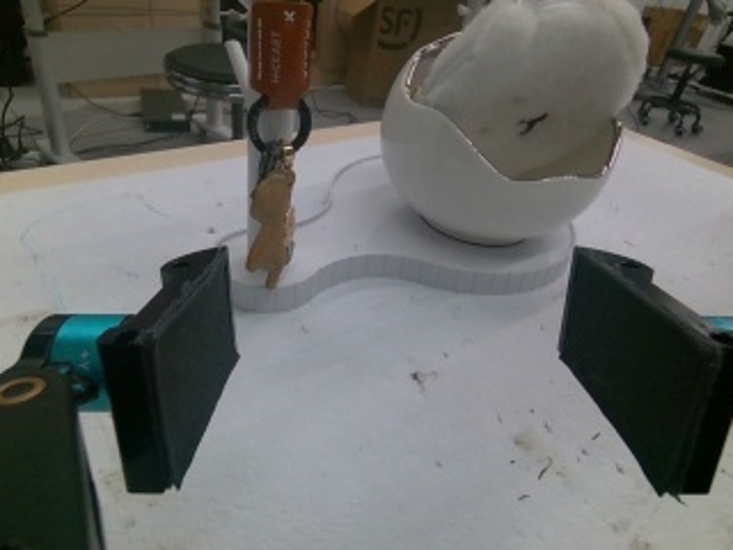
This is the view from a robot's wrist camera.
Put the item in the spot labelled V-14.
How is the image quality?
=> Slightly blurry and grainy
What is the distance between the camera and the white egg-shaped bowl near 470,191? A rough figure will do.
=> 0.26m.
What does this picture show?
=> A robot gripper faces a white stand holding a hanging keychain and a cracked-egg-shaped bowl with a fluffy white object inside, all on a white tabletop.
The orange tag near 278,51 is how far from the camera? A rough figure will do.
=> 0.19m.
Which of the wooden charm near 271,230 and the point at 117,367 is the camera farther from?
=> The wooden charm near 271,230.
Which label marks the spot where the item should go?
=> V-14
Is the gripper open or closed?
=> Open
